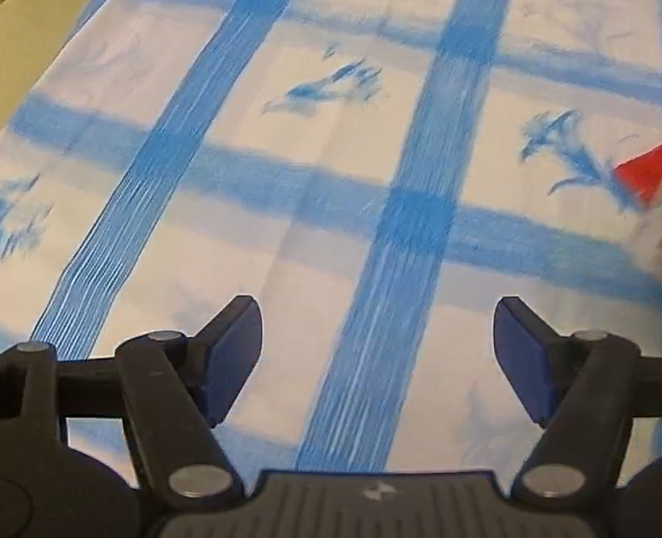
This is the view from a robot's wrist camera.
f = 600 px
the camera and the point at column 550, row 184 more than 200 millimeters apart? Yes.
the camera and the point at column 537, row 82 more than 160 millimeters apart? Yes.
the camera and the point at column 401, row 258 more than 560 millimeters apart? No.
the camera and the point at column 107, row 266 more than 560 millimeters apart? No.
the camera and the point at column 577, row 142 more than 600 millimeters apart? No.
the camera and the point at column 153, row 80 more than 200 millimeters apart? Yes.
